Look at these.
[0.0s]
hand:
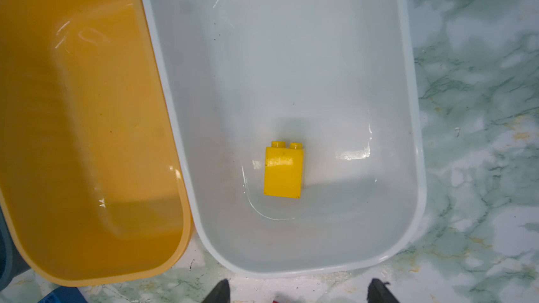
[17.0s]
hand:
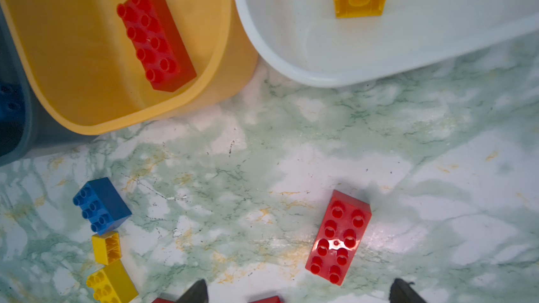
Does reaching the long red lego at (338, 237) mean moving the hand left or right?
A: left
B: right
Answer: B
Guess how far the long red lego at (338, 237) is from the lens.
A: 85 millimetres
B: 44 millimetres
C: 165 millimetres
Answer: C
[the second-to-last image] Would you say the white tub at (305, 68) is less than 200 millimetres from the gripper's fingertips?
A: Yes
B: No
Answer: A
